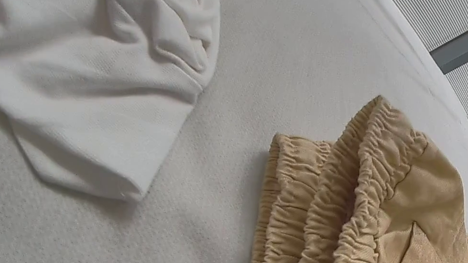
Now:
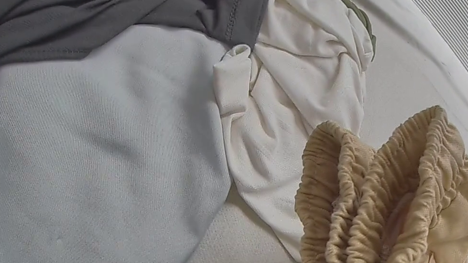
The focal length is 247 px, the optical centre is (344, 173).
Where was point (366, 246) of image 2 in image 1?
moved
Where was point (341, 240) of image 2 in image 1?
moved
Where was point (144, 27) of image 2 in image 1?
out of view
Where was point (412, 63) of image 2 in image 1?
out of view
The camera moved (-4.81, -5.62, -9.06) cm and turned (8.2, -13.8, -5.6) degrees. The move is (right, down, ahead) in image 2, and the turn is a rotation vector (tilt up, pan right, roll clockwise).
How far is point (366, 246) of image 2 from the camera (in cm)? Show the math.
Match in image 1: it moved, so can't triangulate
Depth ≈ 6.8 cm
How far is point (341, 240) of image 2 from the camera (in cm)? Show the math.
Match in image 1: it moved, so can't triangulate
Depth ≈ 7.0 cm
